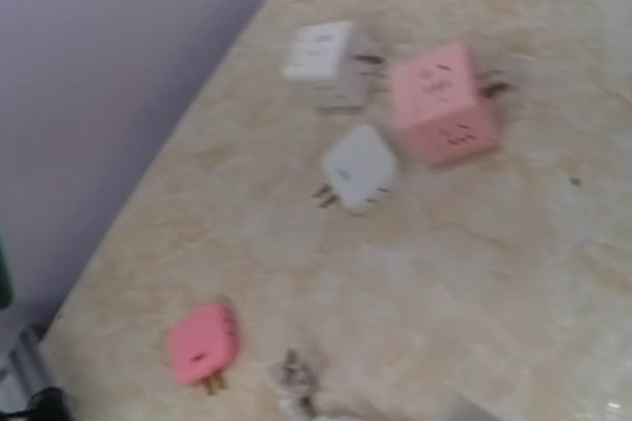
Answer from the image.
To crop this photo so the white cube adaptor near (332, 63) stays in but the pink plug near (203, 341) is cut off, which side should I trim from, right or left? left
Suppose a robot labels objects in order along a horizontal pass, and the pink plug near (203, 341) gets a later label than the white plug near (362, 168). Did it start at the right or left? right
